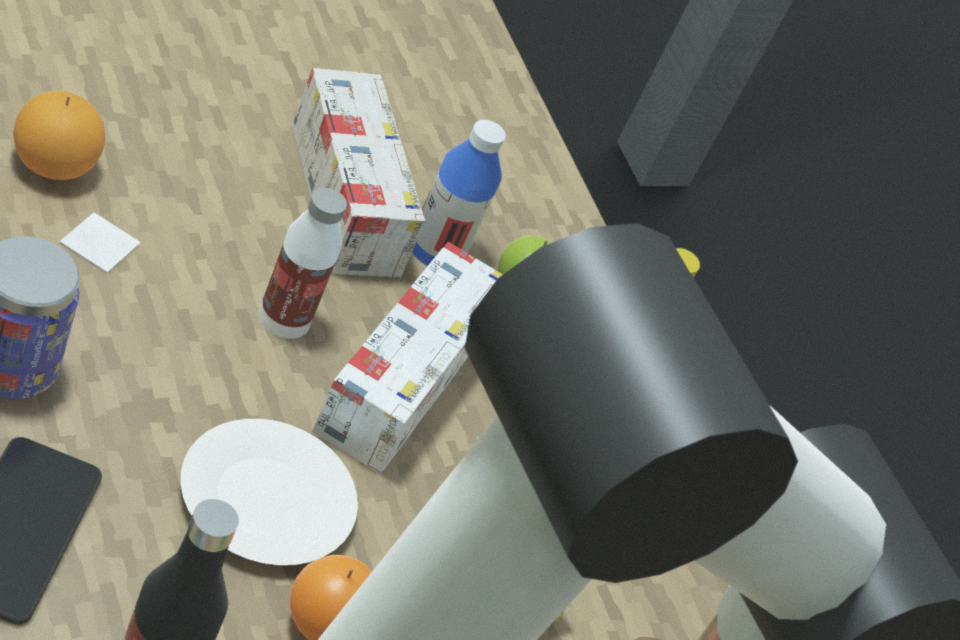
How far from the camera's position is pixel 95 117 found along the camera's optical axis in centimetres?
168.9

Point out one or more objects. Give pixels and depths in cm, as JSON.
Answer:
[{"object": "plate", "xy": [273, 489], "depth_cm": 155.4}]

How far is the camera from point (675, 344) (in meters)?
0.777

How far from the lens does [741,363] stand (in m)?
0.796

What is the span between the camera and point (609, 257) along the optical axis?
801mm

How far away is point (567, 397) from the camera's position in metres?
0.775

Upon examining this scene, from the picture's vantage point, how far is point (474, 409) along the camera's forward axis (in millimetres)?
1694

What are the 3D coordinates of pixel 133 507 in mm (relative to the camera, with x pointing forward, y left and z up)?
(1501, 273, -148)

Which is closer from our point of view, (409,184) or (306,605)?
(306,605)

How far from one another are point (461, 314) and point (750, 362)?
59.24 inches

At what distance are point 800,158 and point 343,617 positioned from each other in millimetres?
2731

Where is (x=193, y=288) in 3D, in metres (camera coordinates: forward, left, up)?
(1.681, 0.253, 0.028)

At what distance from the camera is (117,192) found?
173.0 cm

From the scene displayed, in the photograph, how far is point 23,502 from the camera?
4.791 ft

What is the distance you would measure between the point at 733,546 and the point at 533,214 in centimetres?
105.2

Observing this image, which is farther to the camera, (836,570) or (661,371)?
(836,570)

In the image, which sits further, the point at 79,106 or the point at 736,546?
the point at 79,106
